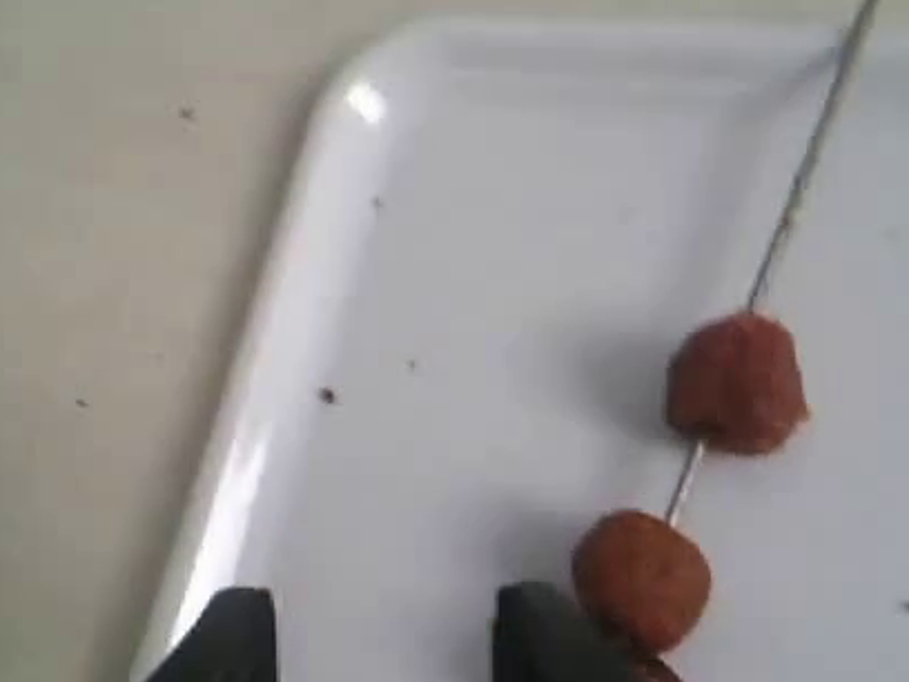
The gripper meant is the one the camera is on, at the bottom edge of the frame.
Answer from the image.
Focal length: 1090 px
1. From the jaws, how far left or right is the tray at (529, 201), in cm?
right: 3.5 cm
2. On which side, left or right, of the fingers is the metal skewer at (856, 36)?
right
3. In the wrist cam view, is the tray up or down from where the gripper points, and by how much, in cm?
up: 2.1 cm
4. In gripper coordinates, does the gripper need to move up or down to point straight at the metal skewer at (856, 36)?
up
